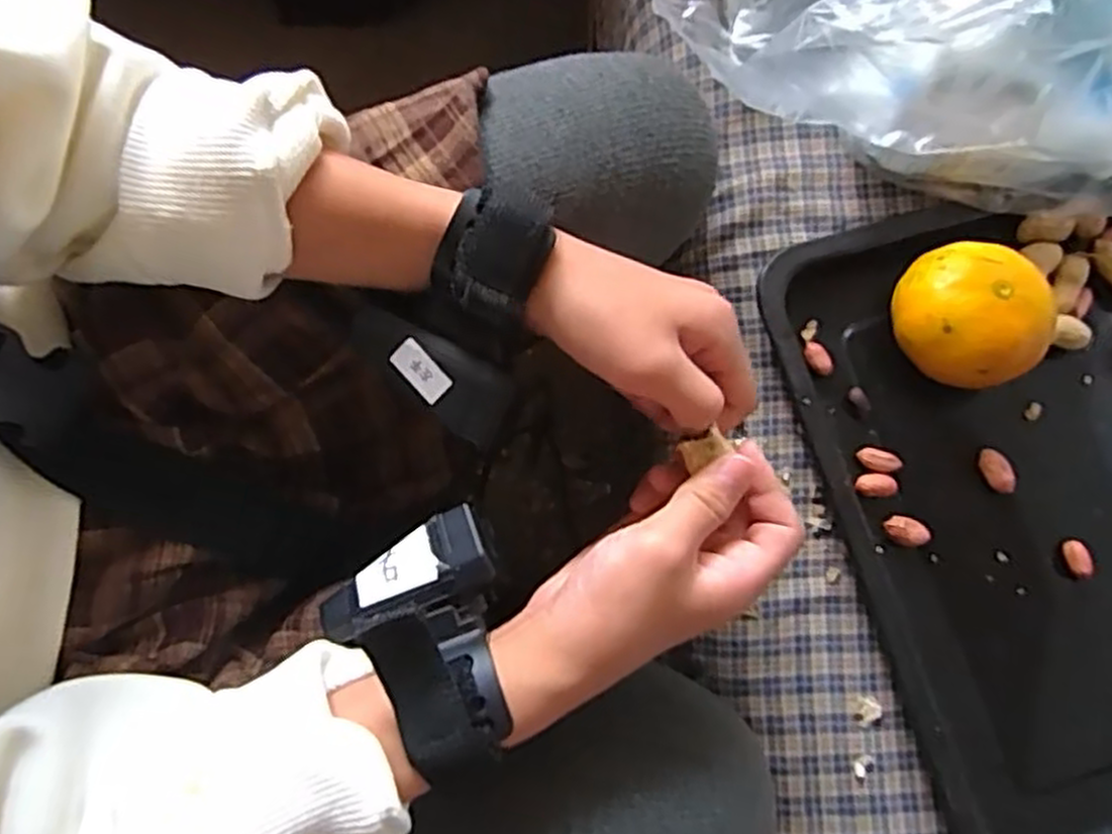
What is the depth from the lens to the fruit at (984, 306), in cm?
36.0
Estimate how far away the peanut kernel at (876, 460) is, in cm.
36.4
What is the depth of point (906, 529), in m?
0.356
